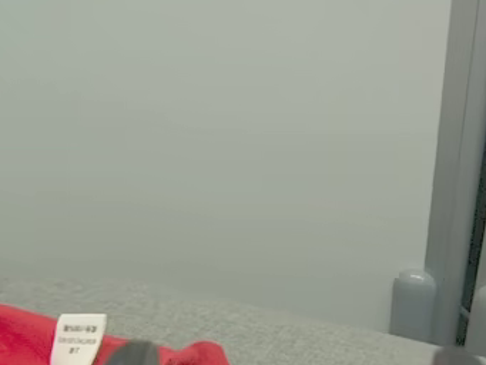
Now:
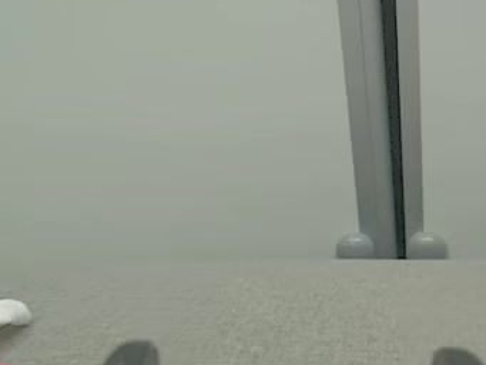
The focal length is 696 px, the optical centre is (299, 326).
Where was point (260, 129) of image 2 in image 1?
[332, 133]
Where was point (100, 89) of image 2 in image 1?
[162, 55]
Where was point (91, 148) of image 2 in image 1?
[143, 119]
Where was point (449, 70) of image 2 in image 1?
out of view
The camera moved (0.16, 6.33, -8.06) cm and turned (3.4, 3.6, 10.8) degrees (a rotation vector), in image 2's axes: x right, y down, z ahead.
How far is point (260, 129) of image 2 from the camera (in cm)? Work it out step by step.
In image 1: (332, 133)
Lens distortion: small
Corrected for the turn = (332, 133) rotated by (-3.4, -3.6, -10.8) degrees = (256, 178)
Parallax in y = 178 - 129 = 49 px
Pixels from centre = 178 - 326 = -148 px
Depth = (focal length * move down - pixels from centre * move ahead) / parallax = (696 * 6.33 - (-148) * (-8.06)) / 49 = (4405.68 - 1192.88) / 49 = 3212.8 / 49 = 65.6 cm
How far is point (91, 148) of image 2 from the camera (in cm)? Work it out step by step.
In image 1: (143, 119)
Lens distortion: small
Corrected for the turn = (143, 119) rotated by (-3.4, -3.6, -10.8) degrees = (67, 197)
Parallax in y = 197 - 148 = 49 px
Pixels from centre = 197 - 326 = -129 px
Depth = (focal length * move down - pixels from centre * move ahead) / parallax = (696 * 6.33 - (-129) * (-8.06)) / 49 = (4405.68 - 1039.74) / 49 = 3365.94 / 49 = 68.7 cm
